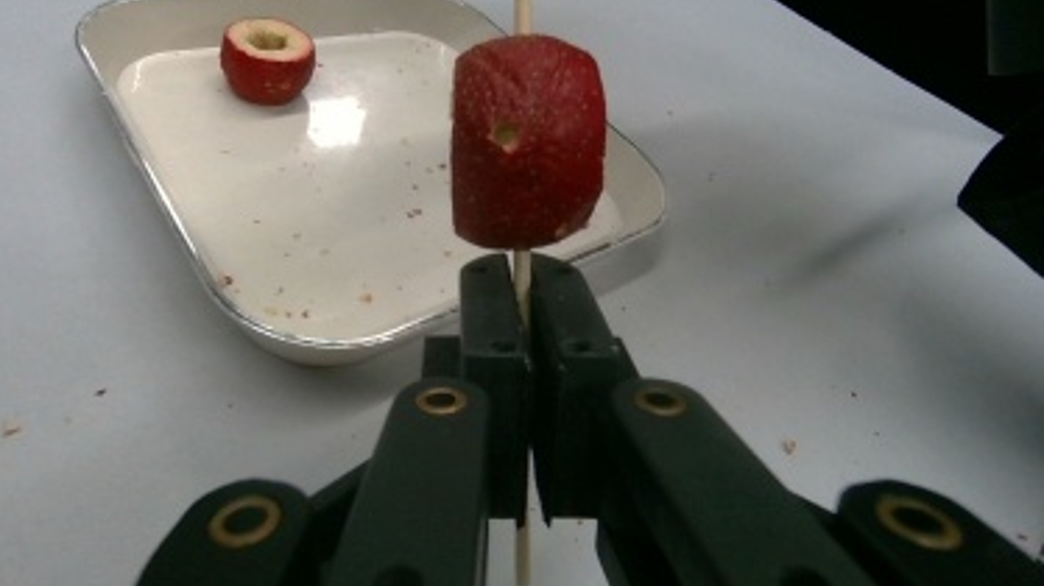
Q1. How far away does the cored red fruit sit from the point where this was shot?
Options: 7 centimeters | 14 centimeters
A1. 7 centimeters

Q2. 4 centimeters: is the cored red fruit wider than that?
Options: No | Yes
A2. No

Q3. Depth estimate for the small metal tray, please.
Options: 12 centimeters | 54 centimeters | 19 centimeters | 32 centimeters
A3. 19 centimeters

